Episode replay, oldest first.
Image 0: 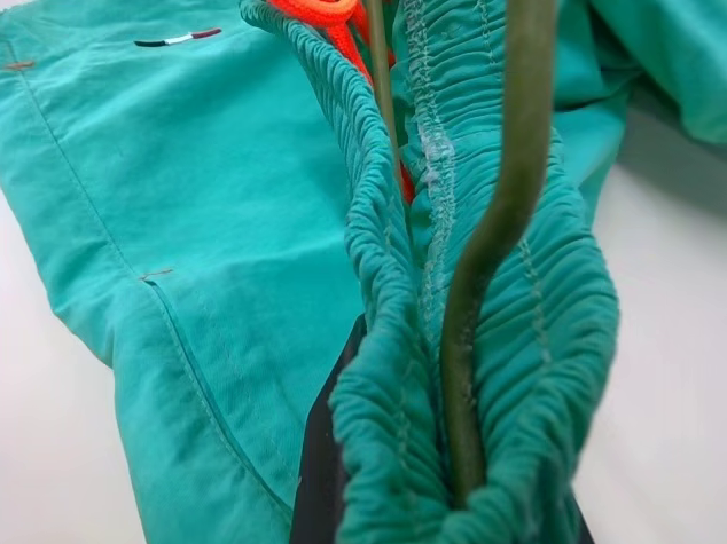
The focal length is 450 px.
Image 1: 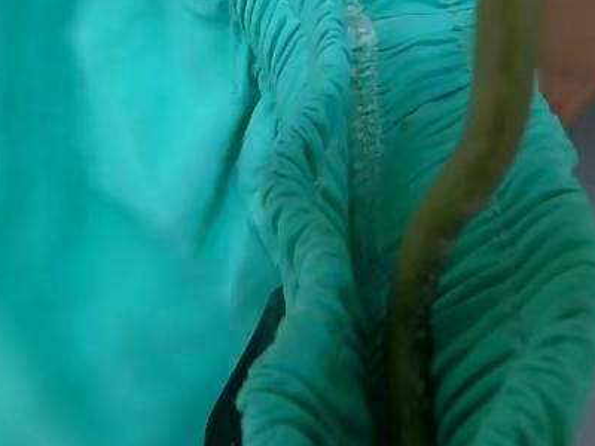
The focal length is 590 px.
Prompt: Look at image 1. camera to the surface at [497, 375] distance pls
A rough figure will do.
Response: 68mm

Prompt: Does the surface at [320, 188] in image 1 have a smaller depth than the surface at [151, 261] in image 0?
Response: yes

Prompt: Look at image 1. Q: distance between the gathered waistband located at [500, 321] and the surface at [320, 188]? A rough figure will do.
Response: 26mm

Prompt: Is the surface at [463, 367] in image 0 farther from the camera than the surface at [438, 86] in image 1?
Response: no

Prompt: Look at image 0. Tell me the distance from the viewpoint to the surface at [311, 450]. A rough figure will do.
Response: 61mm

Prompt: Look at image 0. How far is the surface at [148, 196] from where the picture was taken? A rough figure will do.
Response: 168mm

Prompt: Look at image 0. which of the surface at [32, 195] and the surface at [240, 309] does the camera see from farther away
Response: the surface at [32, 195]

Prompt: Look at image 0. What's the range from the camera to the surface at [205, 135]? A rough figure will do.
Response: 181mm

